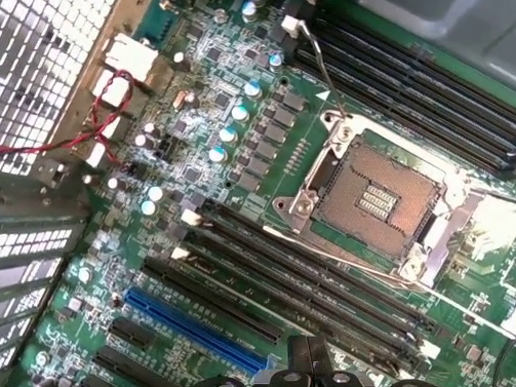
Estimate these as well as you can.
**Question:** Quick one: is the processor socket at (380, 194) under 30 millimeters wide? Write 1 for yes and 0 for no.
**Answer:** 0

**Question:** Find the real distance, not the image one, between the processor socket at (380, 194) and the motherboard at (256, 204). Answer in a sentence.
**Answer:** Measured point to point, the processor socket at (380, 194) and the motherboard at (256, 204) are 70 millimeters apart.

